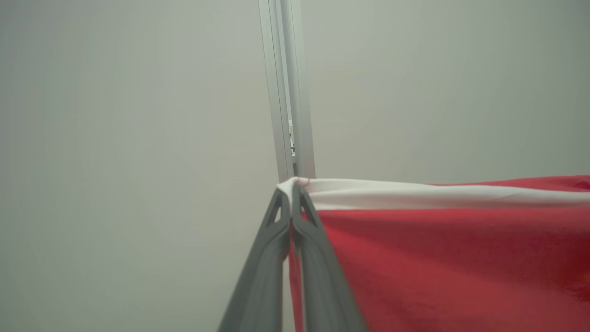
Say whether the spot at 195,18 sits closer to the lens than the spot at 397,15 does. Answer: yes
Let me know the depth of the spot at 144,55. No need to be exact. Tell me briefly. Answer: Roughly 42 centimeters from the viewpoint.
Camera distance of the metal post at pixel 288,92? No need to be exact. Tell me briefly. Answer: Around 48 centimeters.
